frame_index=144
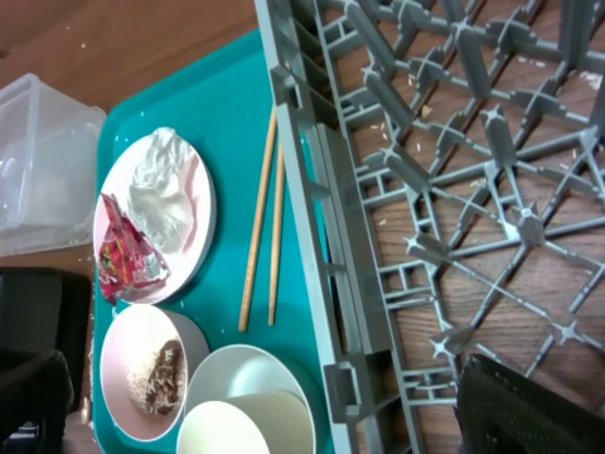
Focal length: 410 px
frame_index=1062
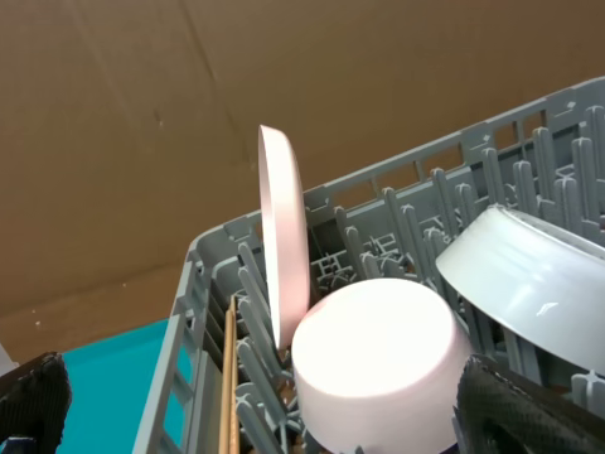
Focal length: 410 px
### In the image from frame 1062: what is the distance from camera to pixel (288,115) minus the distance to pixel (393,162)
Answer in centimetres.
10.9

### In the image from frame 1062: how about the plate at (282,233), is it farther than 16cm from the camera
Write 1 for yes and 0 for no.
1

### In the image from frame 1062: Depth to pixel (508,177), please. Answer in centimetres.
46.3

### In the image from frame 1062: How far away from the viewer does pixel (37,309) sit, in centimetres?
72.2

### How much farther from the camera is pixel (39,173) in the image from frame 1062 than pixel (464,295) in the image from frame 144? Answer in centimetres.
33.9

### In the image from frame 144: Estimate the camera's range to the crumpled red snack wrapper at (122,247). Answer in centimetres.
41.8

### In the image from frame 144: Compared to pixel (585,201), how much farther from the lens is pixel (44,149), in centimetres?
18.0

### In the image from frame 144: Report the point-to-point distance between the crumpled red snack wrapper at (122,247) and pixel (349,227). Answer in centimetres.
26.3

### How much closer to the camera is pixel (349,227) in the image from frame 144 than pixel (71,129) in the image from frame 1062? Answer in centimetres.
30.9

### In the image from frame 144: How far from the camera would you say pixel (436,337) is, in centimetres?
27.5

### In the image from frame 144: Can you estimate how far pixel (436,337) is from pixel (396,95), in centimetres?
15.9

